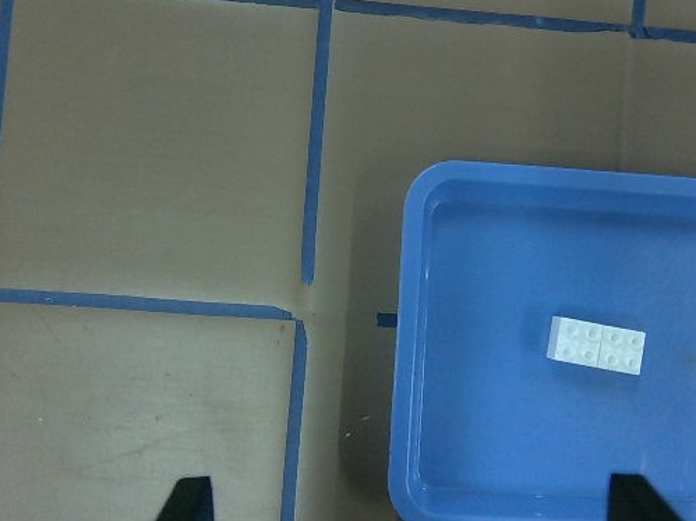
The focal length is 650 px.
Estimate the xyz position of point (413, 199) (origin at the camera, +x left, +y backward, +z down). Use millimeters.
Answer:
(-47, -464, -44)

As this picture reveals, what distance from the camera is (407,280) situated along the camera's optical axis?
46.2 centimetres

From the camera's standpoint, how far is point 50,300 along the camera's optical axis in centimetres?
48.7

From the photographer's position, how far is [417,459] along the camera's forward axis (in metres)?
0.48

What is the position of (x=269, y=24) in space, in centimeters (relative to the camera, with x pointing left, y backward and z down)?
(6.0, -49.7, -18.2)

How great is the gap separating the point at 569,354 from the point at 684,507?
0.488ft

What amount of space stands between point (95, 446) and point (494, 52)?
42.5cm

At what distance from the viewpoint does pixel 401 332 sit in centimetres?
46.0

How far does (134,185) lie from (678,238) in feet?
1.38

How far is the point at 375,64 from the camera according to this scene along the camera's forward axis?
49.8 cm

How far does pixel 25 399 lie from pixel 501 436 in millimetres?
355

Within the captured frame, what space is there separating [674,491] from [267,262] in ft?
1.17

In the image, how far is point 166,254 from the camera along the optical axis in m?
0.49

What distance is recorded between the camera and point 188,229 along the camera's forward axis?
0.49 meters

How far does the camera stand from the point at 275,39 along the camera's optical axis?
19.58 inches

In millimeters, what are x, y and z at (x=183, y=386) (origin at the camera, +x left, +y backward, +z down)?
(123, -487, 94)

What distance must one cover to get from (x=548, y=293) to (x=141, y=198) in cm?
31.8

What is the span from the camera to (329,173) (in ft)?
1.62
